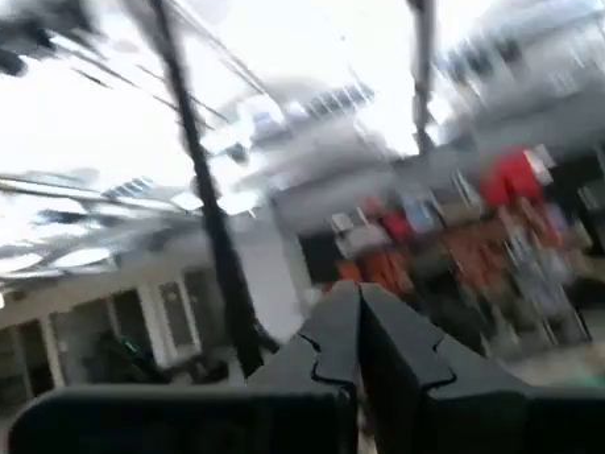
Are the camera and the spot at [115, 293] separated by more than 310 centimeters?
yes
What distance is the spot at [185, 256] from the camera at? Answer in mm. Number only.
4356
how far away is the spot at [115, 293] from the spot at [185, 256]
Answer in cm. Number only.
76.8
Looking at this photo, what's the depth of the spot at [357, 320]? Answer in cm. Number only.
8.2
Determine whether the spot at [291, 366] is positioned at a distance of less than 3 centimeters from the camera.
no
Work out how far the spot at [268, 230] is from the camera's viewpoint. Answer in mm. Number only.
4269
